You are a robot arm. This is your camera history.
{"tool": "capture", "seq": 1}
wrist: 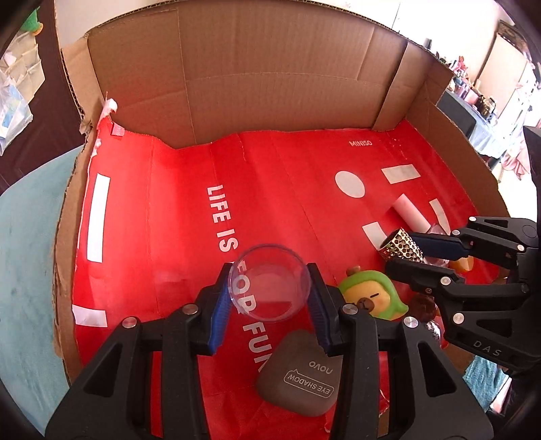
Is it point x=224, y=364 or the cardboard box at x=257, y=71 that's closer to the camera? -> Point x=224, y=364.
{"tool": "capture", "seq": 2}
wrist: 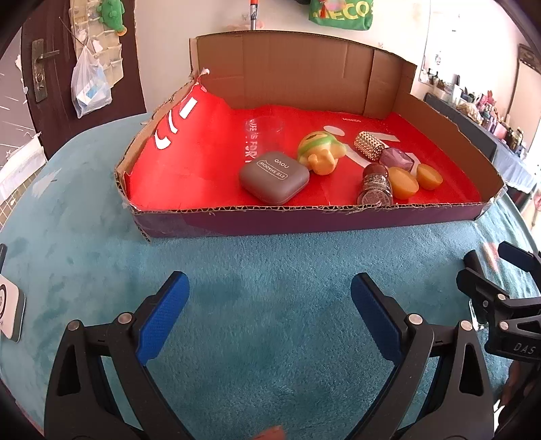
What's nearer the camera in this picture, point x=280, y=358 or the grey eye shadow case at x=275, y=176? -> Point x=280, y=358.
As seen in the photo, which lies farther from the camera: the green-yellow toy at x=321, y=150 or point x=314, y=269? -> The green-yellow toy at x=321, y=150.
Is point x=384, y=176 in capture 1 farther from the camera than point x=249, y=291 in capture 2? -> Yes.
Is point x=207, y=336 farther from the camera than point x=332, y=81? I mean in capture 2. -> No.
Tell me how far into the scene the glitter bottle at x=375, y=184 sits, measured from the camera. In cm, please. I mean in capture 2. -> Approximately 15.2 cm.
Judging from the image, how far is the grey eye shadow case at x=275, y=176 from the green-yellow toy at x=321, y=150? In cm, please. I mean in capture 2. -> Approximately 4.7 cm.
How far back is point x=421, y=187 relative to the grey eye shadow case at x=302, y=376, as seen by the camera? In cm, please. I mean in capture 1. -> Approximately 11.6 cm.
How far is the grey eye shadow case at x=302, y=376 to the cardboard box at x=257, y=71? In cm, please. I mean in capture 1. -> Approximately 20.8 cm.
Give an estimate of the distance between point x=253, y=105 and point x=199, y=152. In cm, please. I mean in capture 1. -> Approximately 6.4 cm.
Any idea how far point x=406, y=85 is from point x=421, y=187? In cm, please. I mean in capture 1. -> Approximately 12.8 cm.
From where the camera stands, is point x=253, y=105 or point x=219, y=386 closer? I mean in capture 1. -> Point x=219, y=386.
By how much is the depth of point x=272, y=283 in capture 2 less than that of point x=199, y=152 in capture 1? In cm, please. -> 5.3 cm.
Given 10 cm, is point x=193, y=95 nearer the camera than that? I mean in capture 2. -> No.
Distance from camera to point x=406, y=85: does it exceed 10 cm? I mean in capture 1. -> Yes.
